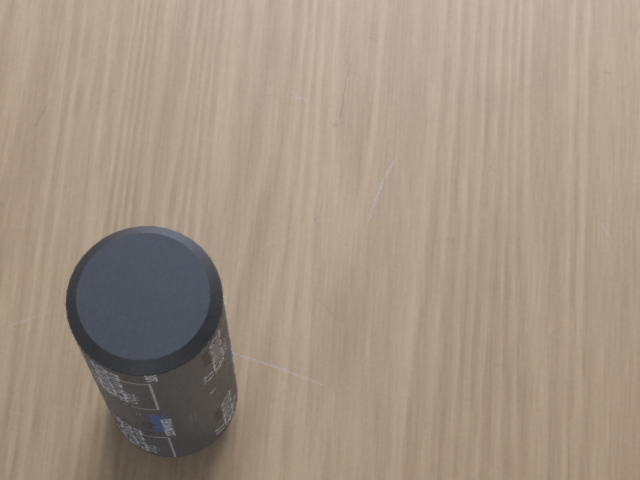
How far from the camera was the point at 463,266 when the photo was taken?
0.673 meters

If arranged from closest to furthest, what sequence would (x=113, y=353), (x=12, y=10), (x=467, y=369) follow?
1. (x=113, y=353)
2. (x=467, y=369)
3. (x=12, y=10)

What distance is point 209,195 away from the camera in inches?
26.90

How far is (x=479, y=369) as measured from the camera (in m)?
0.657

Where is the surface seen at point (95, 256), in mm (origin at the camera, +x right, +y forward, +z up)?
(-76, 531, -6)

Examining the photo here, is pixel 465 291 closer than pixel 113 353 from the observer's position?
No

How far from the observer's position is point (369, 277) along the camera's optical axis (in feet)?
2.201

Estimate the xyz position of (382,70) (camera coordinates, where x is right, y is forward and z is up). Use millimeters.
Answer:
(28, 705, 76)

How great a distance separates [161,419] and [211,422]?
0.038m

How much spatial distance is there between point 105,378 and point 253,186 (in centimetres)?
16.7

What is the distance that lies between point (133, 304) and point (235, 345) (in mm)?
139

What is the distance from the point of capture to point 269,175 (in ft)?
2.253

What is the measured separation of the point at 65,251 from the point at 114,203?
3.0 centimetres

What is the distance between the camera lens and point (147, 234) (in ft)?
1.751

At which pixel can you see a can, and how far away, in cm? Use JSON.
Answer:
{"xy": [155, 338], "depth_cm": 52.1}

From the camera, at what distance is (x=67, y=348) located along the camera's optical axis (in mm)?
659

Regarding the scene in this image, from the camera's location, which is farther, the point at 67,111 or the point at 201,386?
the point at 67,111

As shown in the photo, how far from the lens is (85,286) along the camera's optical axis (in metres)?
0.527
